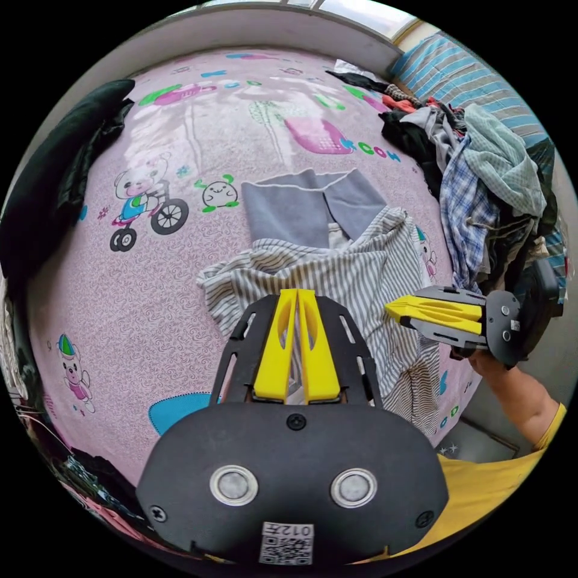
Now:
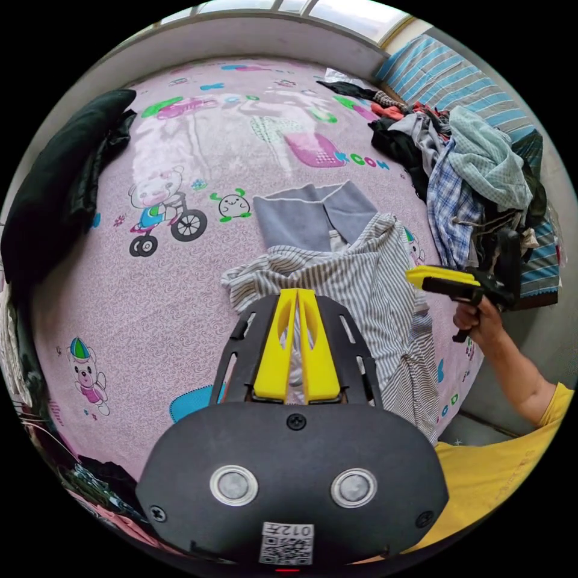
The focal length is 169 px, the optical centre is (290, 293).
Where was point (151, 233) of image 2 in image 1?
[131, 225]
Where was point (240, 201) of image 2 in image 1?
[227, 188]
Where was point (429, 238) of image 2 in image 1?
[441, 239]
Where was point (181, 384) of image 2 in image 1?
[158, 390]
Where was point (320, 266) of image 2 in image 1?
[315, 264]
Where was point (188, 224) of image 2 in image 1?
[168, 215]
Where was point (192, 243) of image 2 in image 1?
[172, 236]
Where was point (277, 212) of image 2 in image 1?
[267, 200]
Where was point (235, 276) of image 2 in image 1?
[213, 274]
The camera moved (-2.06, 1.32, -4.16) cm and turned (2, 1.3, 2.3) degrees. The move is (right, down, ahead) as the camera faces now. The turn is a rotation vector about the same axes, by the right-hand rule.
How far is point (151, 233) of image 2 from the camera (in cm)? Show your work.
In image 1: (131, 225)
Lens distortion: too large to triangulate
Depth by eye ≈ 22.1 cm
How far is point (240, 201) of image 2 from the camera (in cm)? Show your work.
In image 1: (227, 188)
Lens distortion: too large to triangulate
Depth by eye ≈ 27.0 cm
